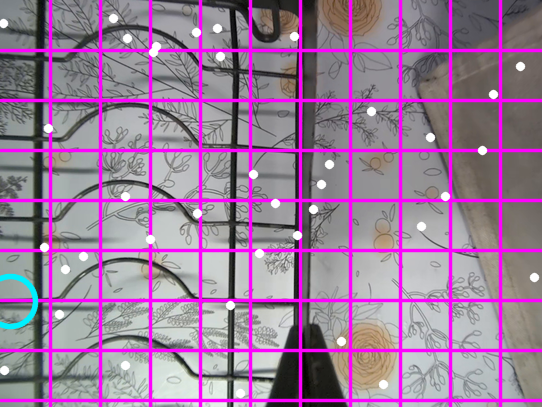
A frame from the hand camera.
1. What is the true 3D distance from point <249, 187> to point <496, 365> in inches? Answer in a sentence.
My estimate is 7.5 inches.
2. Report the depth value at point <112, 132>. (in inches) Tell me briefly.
Depth: 6.0 inches.
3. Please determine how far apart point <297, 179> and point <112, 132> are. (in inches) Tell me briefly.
Somewhere around 4.3 inches.
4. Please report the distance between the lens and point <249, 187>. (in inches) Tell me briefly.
Roughly 5.8 inches.
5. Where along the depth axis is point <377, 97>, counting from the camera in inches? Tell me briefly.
Close to 5.7 inches.
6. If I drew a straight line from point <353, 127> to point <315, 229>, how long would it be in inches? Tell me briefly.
2.5 inches or so.
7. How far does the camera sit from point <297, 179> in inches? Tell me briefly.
Estimated at 5.8 inches.
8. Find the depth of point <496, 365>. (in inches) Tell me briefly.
5.5 inches from the camera.
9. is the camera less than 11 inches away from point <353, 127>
Yes
